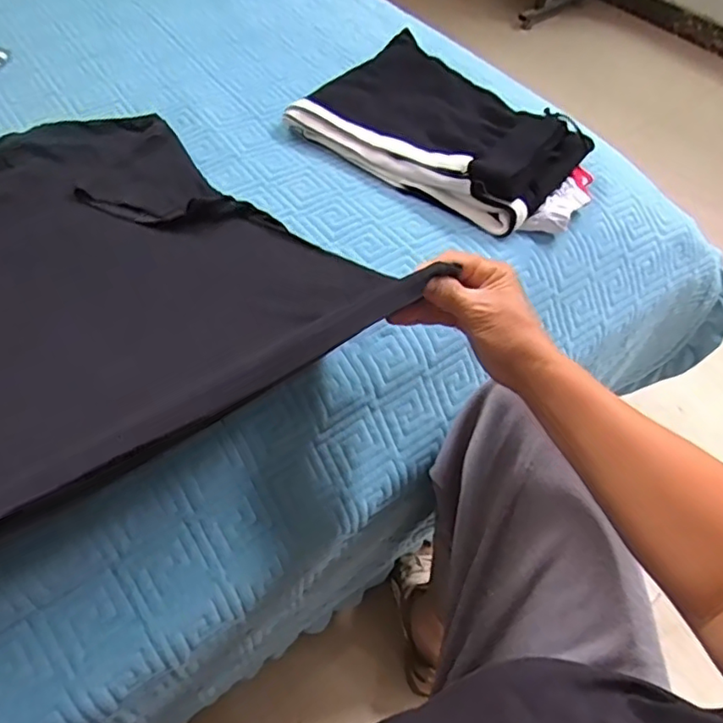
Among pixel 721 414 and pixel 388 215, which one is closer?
pixel 388 215

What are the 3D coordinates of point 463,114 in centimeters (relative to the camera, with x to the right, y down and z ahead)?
(13.5, -32.6, 78.0)

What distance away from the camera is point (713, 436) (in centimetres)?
113.8

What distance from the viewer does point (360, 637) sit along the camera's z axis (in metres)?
0.852

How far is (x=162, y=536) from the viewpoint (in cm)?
49.7

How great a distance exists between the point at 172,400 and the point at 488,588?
30.6 cm

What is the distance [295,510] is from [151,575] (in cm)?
13.3

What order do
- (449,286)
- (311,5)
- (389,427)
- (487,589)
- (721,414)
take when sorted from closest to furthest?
(449,286), (487,589), (389,427), (311,5), (721,414)

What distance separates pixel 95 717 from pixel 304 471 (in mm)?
256

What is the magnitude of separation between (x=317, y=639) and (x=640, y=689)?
0.633 m

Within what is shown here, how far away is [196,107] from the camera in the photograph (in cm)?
79.1

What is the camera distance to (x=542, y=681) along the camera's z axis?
30.1 centimetres

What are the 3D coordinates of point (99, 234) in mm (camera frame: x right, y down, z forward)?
(-281, -137, 633)

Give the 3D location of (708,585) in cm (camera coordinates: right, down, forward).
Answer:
(22.3, 14.4, 38.0)

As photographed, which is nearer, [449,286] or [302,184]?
[449,286]

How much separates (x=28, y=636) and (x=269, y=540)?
0.198 meters

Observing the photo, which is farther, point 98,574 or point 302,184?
point 302,184

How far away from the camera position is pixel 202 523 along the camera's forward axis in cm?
51.4

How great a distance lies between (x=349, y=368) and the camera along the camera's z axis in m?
0.575

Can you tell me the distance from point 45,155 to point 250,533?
1.690ft

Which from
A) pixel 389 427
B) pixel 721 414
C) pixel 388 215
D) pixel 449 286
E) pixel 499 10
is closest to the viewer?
pixel 449 286

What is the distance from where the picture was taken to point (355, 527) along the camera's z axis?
1.915 ft

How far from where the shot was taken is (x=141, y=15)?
94.4cm
